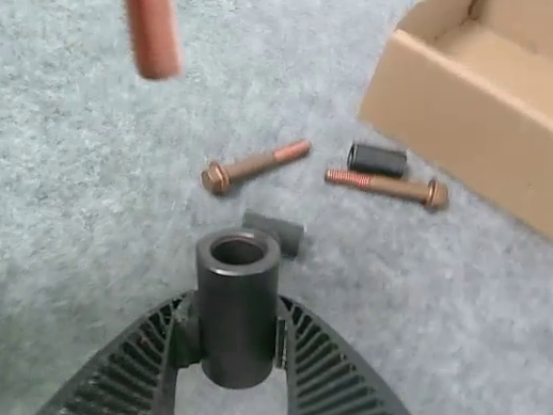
point x=443, y=323 camera depth - 264 mm
point x=517, y=337 vs point x=501, y=52 farther - Point x=501, y=52
point x=472, y=304 z distance from camera - 274 mm
point x=189, y=44 depth estimate - 360 mm
depth to point x=226, y=130 - 318 mm
distance between point x=189, y=44 and point x=443, y=323 - 260 mm
